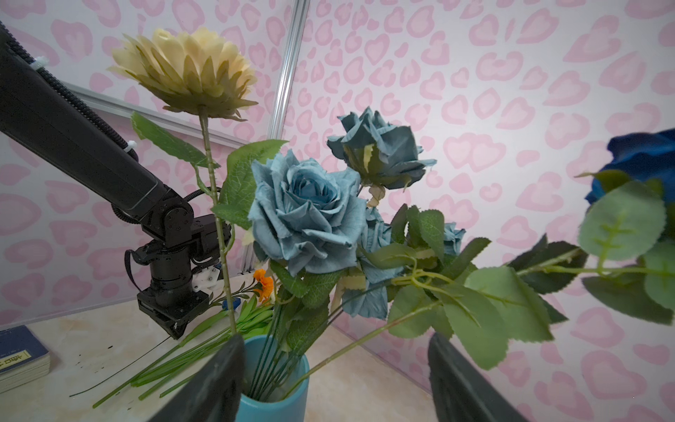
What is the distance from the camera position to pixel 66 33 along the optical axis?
1.391 feet

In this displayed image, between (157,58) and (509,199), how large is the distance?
1.895 ft

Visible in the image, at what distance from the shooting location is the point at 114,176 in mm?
278

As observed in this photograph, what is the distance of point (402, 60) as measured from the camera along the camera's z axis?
24.05 inches

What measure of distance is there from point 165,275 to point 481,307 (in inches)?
16.77

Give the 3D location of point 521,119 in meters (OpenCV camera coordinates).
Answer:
(0.375, -0.176, 0.476)

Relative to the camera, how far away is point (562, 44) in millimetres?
447

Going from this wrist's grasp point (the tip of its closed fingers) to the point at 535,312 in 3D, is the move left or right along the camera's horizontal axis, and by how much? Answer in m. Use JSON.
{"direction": "right", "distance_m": 0.094}

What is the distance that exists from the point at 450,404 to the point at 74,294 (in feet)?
2.528

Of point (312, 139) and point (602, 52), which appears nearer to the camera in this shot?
point (602, 52)

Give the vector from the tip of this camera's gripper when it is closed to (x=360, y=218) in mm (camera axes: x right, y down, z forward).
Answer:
(18, -46, 67)

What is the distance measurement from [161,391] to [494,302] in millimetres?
484

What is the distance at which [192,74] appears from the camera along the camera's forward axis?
181mm

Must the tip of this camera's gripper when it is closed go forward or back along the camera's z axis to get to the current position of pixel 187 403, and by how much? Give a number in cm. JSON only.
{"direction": "back", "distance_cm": 3.3}

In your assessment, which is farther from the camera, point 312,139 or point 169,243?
point 312,139

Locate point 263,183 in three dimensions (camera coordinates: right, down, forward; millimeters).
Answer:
(-46, -17, 151)

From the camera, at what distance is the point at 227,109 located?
0.699 ft

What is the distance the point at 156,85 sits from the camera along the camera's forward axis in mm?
177

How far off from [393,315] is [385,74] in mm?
619

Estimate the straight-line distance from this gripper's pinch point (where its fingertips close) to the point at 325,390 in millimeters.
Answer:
442

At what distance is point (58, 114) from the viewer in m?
0.231

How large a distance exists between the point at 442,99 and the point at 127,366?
79.1 centimetres

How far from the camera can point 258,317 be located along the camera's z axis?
552mm

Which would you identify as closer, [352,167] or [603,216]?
[603,216]

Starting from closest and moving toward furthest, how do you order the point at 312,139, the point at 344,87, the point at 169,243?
the point at 169,243 < the point at 344,87 < the point at 312,139

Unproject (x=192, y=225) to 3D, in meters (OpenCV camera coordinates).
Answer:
(-0.243, 0.021, 0.400)

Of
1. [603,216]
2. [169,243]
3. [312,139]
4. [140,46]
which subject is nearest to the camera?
[603,216]
